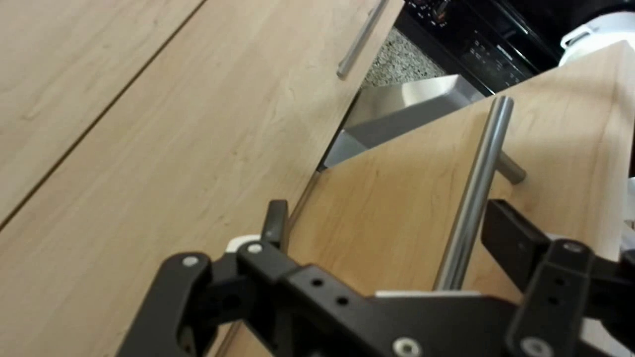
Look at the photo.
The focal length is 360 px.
The spot at (101,241) sits 0.390m from the camera.
Measured point to point, the spot at (339,123) and the spot at (181,25) are 0.253m apart.
For the spot at (192,149) versus the spot at (511,124), closer to the camera is the spot at (511,124).
